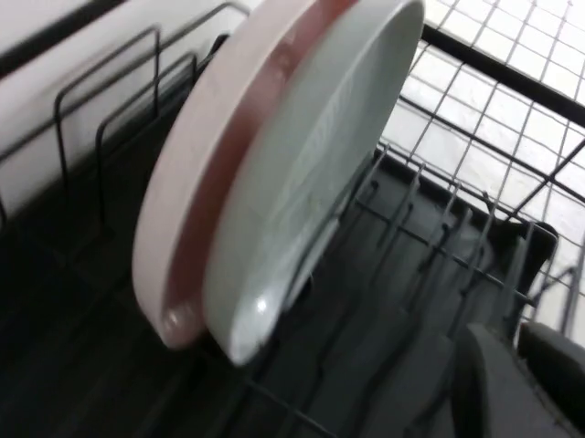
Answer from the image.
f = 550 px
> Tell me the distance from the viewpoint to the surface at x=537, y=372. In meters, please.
0.103 m.
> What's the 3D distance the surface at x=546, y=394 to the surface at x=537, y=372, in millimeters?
9 mm.
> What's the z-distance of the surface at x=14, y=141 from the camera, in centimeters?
31.2 cm.
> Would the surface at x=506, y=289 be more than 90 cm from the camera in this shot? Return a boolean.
False
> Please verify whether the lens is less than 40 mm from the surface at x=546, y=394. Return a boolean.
False
